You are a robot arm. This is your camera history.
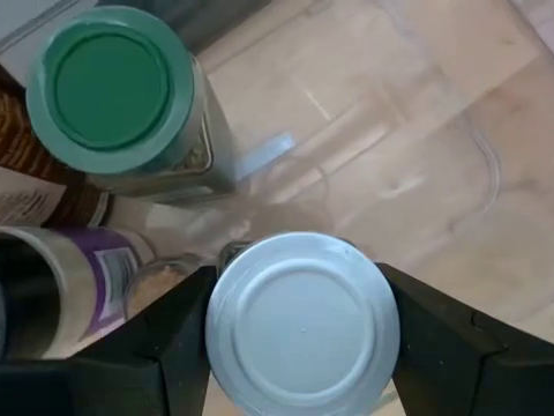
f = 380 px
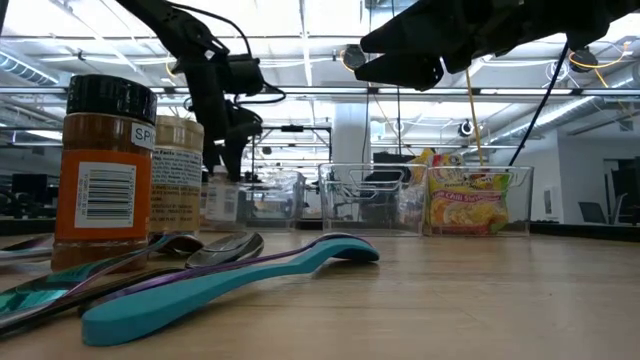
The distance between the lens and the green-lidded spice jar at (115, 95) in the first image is 3.5 inches.
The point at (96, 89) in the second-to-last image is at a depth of 3.5 inches.
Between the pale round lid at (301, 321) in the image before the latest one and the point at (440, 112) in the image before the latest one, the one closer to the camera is the pale round lid at (301, 321) in the image before the latest one.
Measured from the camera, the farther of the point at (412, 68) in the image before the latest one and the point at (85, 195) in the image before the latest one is the point at (412, 68) in the image before the latest one.
